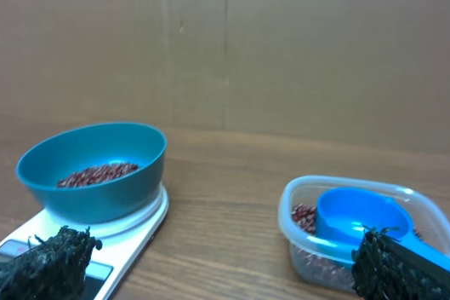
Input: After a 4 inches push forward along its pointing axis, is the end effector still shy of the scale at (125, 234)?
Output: yes
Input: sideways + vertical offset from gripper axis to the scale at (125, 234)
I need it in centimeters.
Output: left 11.7 centimeters, down 15.3 centimeters
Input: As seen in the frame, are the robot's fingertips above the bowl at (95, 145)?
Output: no
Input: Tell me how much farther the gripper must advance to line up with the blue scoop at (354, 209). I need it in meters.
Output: 0.184 meters
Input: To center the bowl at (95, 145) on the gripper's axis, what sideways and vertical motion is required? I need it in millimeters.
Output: left 195 millimeters, down 98 millimeters
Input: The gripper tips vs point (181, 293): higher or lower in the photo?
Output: higher
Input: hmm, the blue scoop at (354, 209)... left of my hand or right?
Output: right
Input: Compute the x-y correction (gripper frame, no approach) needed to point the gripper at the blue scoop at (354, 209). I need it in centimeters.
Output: right 14.5 centimeters, down 12.5 centimeters
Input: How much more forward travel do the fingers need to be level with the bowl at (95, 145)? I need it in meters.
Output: 0.297 meters
